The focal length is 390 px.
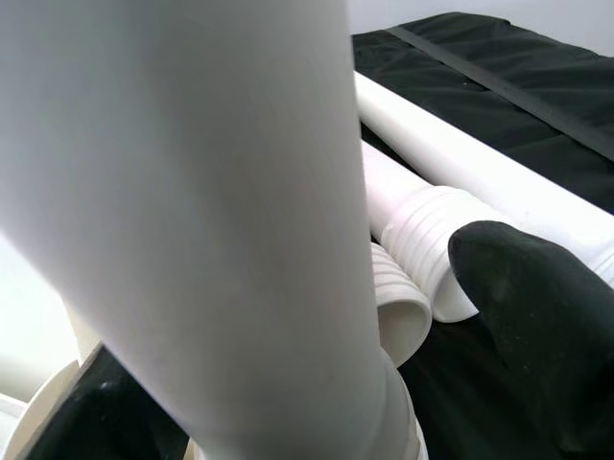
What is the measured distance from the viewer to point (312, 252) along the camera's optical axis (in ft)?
0.17

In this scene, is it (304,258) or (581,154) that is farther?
(581,154)

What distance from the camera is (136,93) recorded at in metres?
0.04

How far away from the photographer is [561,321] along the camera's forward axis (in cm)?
6.4

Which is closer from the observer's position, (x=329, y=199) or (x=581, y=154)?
(x=329, y=199)

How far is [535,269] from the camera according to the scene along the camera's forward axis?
7.1cm

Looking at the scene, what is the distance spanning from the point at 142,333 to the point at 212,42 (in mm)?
41

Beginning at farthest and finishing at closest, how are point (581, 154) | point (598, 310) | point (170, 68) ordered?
1. point (581, 154)
2. point (598, 310)
3. point (170, 68)

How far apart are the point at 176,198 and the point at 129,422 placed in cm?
4.0

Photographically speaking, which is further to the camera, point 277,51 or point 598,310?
point 598,310

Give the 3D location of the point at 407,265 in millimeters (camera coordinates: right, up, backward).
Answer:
(44, -18, -172)

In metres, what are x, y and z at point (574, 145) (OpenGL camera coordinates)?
(0.207, 0.062, -0.302)

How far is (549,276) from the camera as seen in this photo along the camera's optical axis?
6.8cm

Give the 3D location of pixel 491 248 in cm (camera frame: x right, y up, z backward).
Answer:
(3.9, -0.5, -8.2)

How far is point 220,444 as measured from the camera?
0.07 m

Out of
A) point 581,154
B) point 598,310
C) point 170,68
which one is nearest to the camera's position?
point 170,68

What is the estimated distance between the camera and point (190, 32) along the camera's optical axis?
0.04 meters

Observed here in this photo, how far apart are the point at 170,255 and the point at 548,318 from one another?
0.06 metres

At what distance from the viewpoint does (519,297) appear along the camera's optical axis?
0.231 ft

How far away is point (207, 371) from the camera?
2.36 inches

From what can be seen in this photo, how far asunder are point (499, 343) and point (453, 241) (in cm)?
2.9
